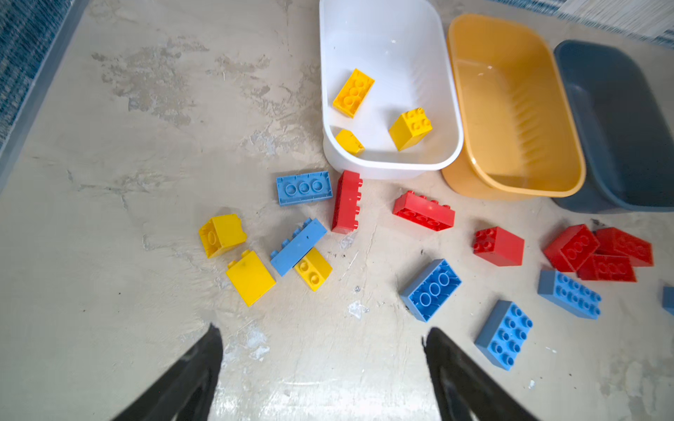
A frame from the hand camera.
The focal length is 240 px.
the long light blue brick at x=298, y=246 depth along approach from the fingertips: 5.3in.
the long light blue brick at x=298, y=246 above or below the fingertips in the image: Above.
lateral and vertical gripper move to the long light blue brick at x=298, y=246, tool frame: Left by 1.1in, down by 2.2in.
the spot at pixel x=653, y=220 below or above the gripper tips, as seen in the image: Above.
